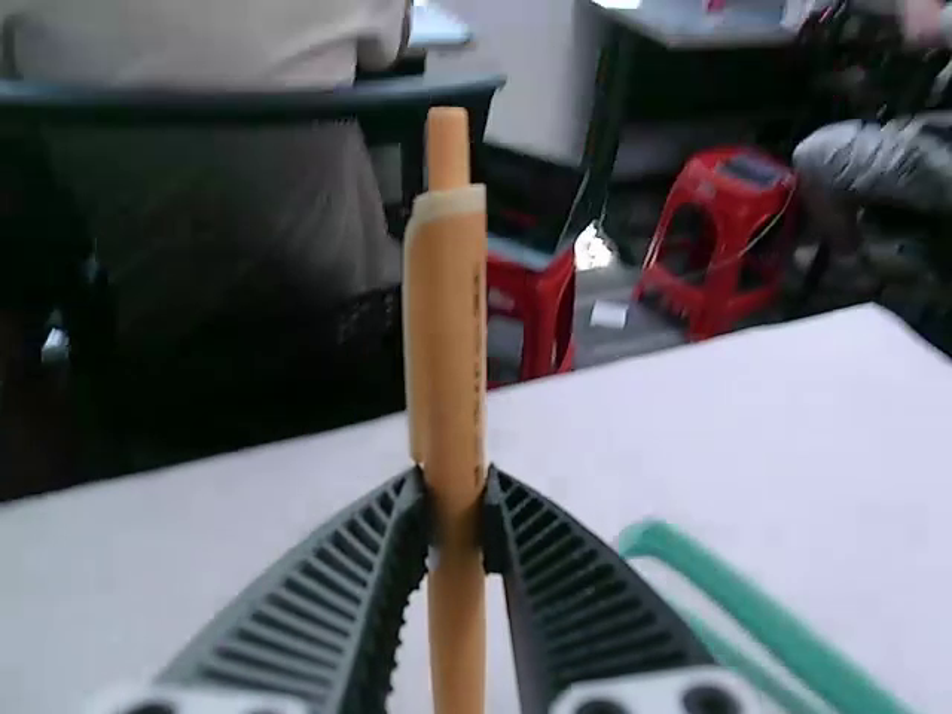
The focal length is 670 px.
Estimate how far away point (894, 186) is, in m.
1.618
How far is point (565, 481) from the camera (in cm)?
53.5
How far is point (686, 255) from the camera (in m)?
2.121
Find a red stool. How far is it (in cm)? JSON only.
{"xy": [741, 192], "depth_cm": 181.6}
